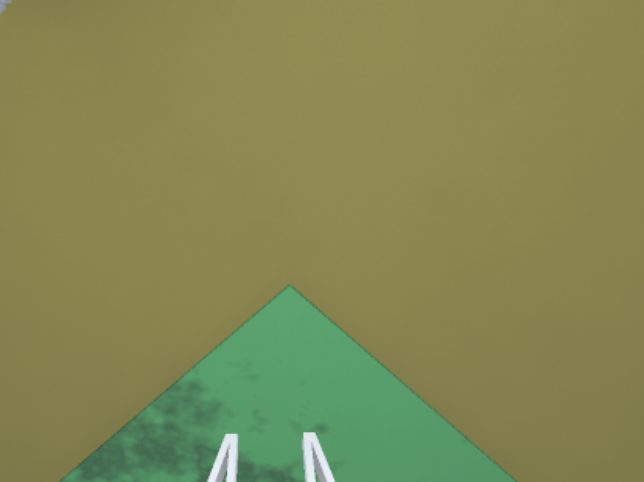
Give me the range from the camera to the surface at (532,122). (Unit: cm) 12.1
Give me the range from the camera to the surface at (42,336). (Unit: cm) 14.1
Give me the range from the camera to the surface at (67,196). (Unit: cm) 12.3
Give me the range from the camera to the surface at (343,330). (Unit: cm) 14.4
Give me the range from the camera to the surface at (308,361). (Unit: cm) 14.7
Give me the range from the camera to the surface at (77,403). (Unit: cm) 15.3
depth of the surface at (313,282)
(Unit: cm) 13.7
